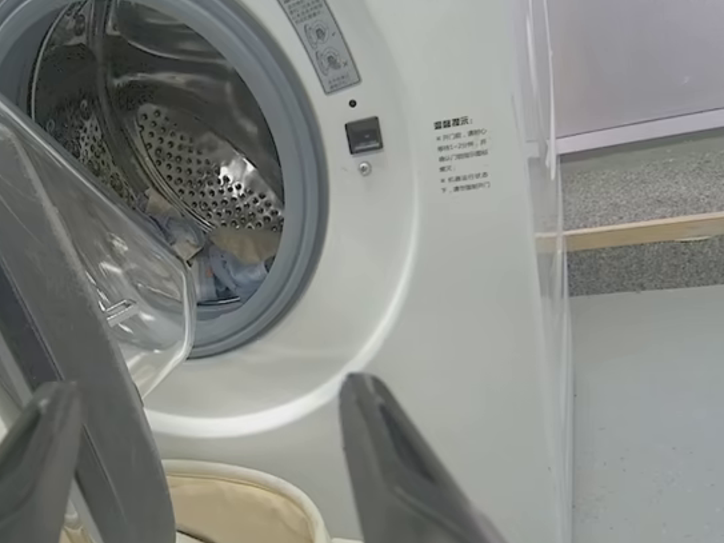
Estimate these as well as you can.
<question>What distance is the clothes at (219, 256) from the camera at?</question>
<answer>64.5 centimetres</answer>
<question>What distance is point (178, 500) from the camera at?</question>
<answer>63.3 centimetres</answer>
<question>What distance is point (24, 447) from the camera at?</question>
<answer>8.2 centimetres</answer>
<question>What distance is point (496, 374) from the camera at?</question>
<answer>50.5 centimetres</answer>
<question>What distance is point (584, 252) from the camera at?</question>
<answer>113.4 centimetres</answer>
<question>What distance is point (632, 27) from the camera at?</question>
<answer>131.7 centimetres</answer>
